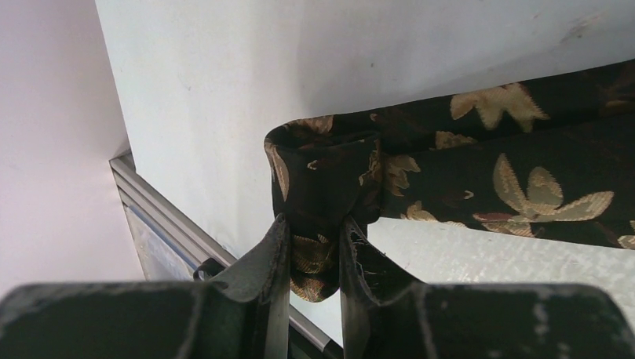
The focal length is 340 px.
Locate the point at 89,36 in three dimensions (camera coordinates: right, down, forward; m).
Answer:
(-0.247, -0.155, 0.368)

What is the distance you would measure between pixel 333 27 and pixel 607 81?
0.345 ft

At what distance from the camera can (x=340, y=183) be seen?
0.400ft

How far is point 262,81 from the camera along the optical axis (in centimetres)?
19.9

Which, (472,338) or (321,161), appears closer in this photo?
(472,338)

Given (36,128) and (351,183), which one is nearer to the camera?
(351,183)

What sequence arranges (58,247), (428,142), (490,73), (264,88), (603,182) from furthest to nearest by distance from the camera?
(58,247), (264,88), (428,142), (490,73), (603,182)

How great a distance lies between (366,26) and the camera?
0.144 metres

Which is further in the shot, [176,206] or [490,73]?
[176,206]

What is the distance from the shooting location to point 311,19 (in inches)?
6.30

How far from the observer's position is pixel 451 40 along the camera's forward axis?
124 millimetres

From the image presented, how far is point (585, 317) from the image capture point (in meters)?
0.032

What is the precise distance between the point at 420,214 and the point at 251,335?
4.55 inches

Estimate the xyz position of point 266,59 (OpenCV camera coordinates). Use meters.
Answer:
(-0.028, -0.067, 0.189)

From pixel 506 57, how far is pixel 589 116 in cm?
3.3

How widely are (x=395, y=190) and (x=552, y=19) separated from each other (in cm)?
8.4

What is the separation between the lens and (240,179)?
259mm

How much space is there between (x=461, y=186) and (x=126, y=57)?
303mm

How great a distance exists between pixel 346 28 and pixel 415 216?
0.297 ft

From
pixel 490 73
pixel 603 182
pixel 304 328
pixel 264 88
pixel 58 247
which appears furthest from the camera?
pixel 58 247

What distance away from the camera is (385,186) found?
0.514 feet

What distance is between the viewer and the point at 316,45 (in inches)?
6.47

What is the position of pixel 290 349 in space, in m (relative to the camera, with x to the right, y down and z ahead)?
(-0.006, 0.040, 0.078)
